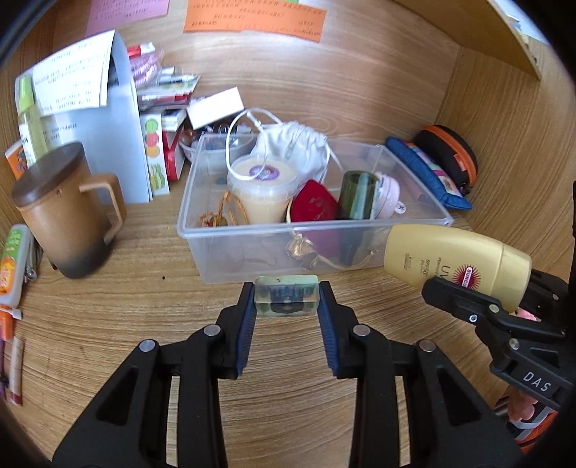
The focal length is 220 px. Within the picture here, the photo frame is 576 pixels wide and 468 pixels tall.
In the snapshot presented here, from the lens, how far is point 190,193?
0.156m

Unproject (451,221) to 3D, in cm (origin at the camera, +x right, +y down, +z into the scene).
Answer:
(17.5, -1.2, 18.9)

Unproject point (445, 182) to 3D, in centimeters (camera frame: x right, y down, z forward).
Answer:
(27.1, -8.6, 30.2)

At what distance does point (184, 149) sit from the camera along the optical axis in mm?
253

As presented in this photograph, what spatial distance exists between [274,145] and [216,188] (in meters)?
0.106

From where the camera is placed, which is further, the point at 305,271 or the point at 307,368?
the point at 305,271

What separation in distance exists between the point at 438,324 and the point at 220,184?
1.055 ft

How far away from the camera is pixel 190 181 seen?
166 millimetres

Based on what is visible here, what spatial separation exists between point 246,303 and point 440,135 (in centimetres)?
45.0

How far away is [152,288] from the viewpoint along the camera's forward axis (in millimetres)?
170

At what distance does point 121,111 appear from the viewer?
15.8 cm

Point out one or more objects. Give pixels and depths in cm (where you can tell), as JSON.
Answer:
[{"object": "white file holder", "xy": [104, 143]}, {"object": "white pouch", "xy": [295, 147], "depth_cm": 21.3}, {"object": "green jar", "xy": [356, 194], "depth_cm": 21.1}, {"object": "clear plastic bin", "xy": [251, 234]}, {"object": "small pale green translucent block", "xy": [286, 295], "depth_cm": 11.2}, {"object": "brown lidded mug", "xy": [64, 212]}]

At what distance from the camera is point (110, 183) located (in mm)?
133

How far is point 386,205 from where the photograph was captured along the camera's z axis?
23.6 centimetres

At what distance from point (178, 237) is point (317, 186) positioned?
161mm

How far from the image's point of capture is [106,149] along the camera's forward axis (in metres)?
0.182

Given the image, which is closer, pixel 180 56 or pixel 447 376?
pixel 447 376

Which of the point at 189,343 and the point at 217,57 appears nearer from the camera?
the point at 189,343
